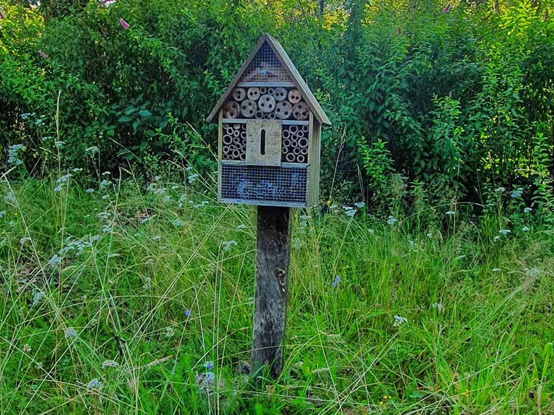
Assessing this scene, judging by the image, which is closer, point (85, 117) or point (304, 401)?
point (304, 401)

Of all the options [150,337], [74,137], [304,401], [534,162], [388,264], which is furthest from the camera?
[74,137]

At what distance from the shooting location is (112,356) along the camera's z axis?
91.8 inches

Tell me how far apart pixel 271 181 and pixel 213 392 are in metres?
0.90

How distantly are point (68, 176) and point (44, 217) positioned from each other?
113 cm

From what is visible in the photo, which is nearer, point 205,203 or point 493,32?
point 205,203

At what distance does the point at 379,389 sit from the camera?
2198 mm

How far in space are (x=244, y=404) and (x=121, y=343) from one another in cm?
66

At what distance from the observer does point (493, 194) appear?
3.92m

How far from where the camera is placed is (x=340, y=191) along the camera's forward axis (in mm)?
4298

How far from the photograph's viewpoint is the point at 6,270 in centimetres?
273

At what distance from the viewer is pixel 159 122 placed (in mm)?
4761

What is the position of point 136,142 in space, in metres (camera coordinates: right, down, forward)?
(-1.46, -0.68, 5.03)

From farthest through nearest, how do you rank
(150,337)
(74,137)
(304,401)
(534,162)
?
(74,137)
(534,162)
(150,337)
(304,401)

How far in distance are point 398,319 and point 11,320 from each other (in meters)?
2.07

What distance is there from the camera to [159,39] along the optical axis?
4738 mm

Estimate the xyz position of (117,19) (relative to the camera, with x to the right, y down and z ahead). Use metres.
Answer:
(-1.60, -1.89, 4.82)

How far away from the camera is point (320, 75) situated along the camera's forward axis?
4.48 m

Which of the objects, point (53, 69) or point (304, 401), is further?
point (53, 69)

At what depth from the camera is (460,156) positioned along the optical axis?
4.07 metres

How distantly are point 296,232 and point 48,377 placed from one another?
5.53ft

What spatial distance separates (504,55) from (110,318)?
3725mm

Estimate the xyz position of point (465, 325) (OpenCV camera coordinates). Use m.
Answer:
(0.97, 0.61, 2.52)
